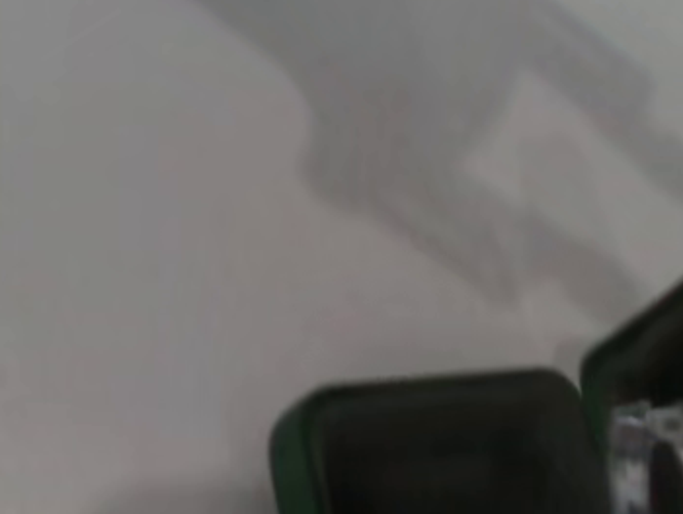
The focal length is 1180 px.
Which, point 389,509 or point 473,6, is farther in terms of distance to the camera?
point 473,6

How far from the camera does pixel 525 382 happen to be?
0.24 meters

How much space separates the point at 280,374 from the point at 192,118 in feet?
0.19

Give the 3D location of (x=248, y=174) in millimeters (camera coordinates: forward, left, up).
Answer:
(250, 20, 17)

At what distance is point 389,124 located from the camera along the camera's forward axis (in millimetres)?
270

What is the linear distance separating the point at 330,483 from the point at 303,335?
0.04 m

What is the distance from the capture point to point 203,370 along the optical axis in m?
0.23

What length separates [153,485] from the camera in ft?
0.70

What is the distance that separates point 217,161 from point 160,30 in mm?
33

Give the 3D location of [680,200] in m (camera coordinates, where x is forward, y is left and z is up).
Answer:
(0.297, -0.084, 0.014)

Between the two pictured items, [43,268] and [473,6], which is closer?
[43,268]

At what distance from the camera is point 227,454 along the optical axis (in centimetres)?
22.2

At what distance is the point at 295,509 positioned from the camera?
0.701 feet

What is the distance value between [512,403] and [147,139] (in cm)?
9.2

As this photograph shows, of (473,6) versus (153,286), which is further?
(473,6)

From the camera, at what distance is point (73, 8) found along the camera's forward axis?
24.8cm

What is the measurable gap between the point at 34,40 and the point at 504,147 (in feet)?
0.36

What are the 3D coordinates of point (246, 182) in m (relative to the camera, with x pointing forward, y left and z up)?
(0.249, 0.020, 0.016)

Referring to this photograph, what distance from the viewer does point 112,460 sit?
0.21 metres

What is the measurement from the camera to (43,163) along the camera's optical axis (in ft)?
0.76

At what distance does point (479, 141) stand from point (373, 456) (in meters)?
0.09
